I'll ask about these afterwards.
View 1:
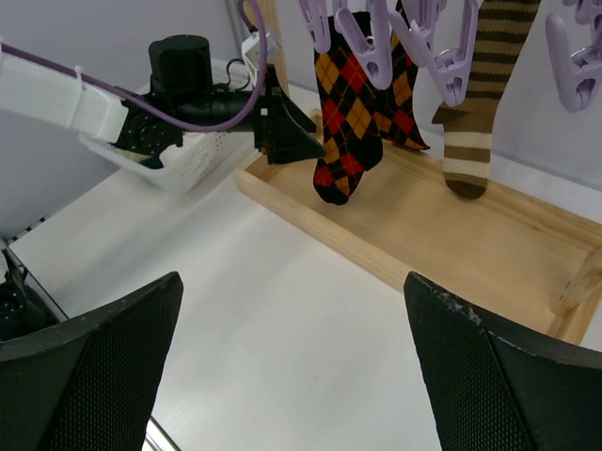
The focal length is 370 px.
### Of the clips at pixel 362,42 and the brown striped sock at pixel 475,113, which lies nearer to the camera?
The clips.

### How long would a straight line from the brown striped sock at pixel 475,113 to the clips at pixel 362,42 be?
Roughly 0.355 metres.

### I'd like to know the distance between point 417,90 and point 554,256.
roughly 0.410 metres

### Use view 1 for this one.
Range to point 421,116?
It's roughly 0.785 metres from the lens.

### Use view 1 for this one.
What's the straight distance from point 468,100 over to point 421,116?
Best guess: 0.273 metres.

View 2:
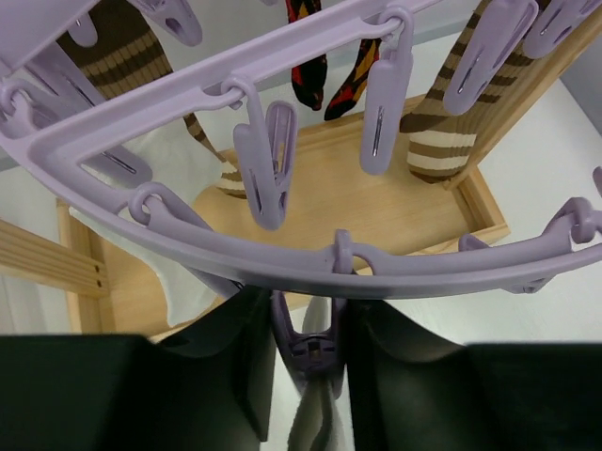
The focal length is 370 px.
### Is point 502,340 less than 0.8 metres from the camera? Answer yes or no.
Yes

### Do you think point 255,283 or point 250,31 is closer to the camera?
Point 255,283 is in front.

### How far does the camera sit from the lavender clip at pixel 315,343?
0.115 metres, roughly.

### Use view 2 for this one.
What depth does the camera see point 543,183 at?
Depth: 0.554 metres.

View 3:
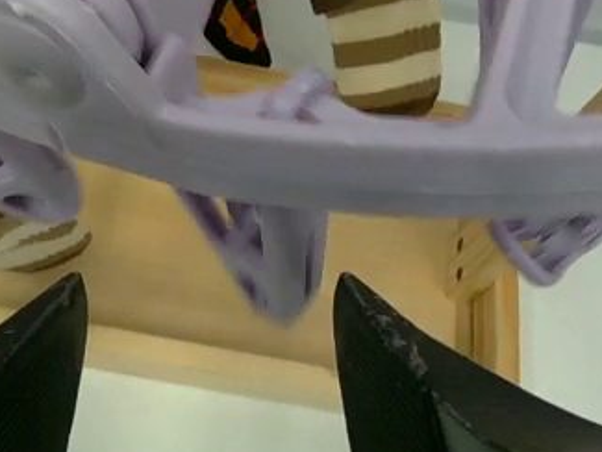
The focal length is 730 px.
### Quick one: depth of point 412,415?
About 0.095 metres.

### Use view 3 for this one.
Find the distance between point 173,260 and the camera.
Somewhere near 0.524 metres.

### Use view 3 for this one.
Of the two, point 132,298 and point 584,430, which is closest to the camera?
Should be point 584,430.

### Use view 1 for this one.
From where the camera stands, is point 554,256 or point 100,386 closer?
Point 100,386 is closer to the camera.

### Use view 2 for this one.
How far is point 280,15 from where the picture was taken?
Approximately 0.526 metres.

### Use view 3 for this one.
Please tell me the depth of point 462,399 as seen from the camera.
Around 0.089 metres.

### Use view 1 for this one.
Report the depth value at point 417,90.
Approximately 0.752 metres.

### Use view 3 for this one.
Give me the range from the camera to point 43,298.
Roughly 0.120 metres from the viewpoint.

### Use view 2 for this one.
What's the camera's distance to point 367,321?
Point 367,321 sits about 0.089 metres away.

